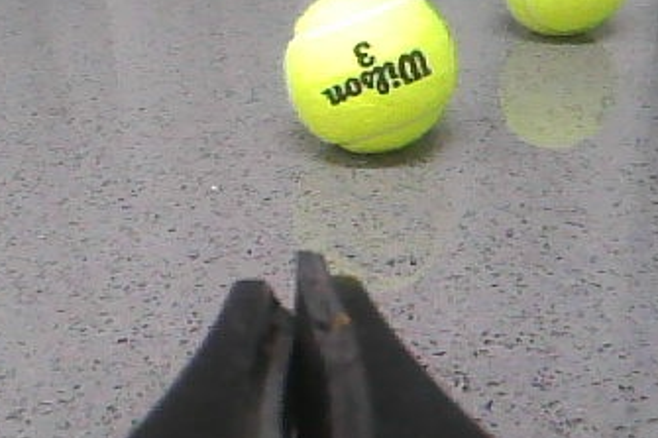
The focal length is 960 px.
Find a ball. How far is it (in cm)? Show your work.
Position in the image: (370, 57)
Edge pixels: (292, 36), (449, 99)
Span in pixels = sqrt((449 - 292)^2 + (99 - 36)^2) = 169 px
True span: about 6.9 cm
Distance from the camera = focal length * true span / span in pixels = 960 * 6.9 / 169 = 39.2 cm
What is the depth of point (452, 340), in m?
0.28
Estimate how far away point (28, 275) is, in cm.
32.9
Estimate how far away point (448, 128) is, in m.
0.43
